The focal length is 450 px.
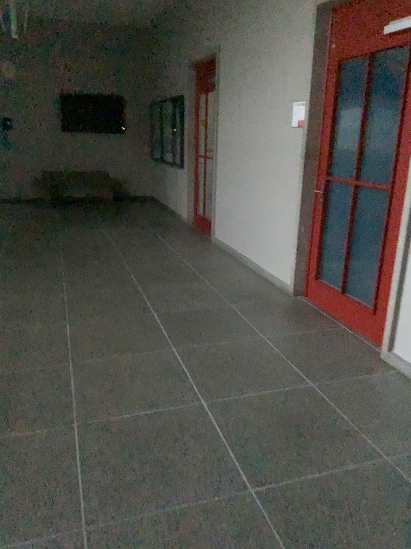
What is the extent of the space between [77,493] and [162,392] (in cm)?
82

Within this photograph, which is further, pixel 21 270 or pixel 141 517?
pixel 21 270

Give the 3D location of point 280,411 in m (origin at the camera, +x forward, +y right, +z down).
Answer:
(2.46, 0.41, 0.77)

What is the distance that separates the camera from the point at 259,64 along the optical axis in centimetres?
459

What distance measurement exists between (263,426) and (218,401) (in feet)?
1.04

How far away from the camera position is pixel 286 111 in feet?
13.4

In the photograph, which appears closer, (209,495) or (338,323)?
(209,495)

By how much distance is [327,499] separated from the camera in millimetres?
1872

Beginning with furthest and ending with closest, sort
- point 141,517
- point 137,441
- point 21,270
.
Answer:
point 21,270 → point 137,441 → point 141,517

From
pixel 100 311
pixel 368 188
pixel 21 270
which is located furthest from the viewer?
pixel 21 270

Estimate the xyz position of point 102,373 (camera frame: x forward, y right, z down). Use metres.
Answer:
(2.80, -0.63, 0.64)

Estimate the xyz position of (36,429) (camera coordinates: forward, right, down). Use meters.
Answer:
(2.28, -0.84, 0.80)

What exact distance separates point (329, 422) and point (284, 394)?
32cm

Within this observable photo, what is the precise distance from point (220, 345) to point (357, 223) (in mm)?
1361

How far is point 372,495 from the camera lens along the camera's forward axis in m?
1.89

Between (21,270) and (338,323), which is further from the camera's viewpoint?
(21,270)

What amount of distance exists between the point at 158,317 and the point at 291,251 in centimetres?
139

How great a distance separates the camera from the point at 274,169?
14.4ft

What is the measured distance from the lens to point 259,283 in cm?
459

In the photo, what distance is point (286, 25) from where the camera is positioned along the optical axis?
4020mm

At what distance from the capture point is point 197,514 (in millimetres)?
1787

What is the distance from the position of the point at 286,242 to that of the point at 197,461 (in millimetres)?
2580

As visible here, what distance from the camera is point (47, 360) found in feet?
9.66
